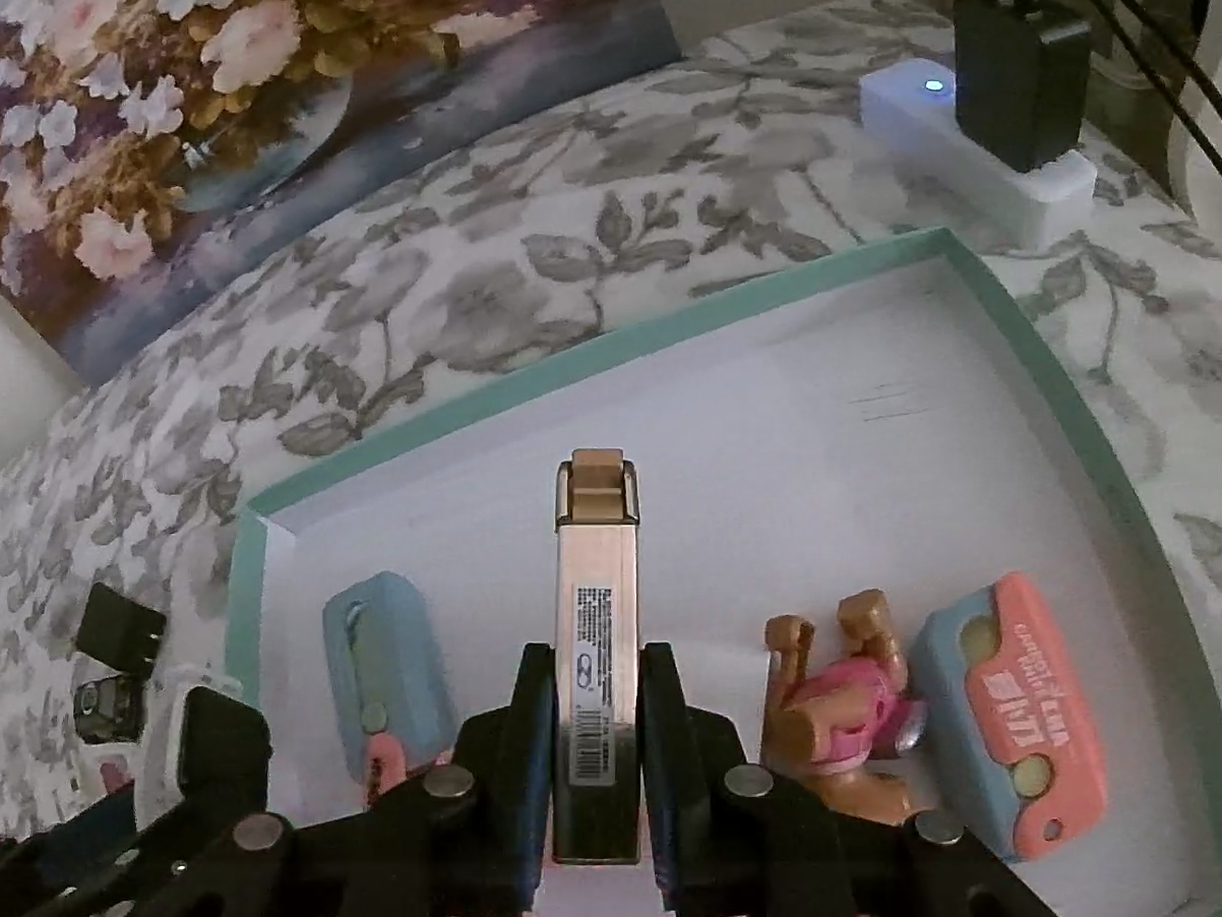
whats closer to the camera the white power strip or the black adapter
=> black adapter
Tell me if the patterned metal lighter would slide into a 3.3 cm opening without touching the sides.
=> yes
Please tell me the depth of the patterned metal lighter as seen from the camera. Measure in cm. Roughly is fine.
=> 11
